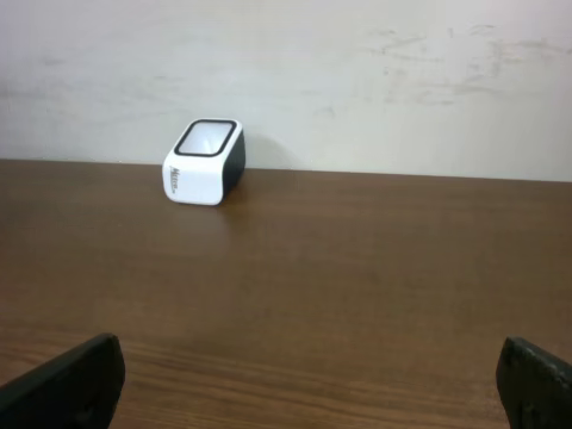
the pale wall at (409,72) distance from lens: 53.8cm
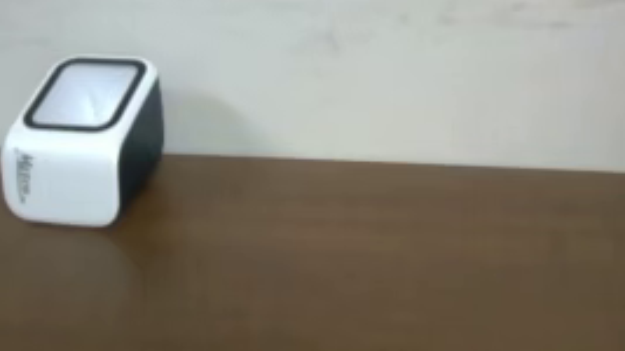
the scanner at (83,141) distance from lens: 51.9cm
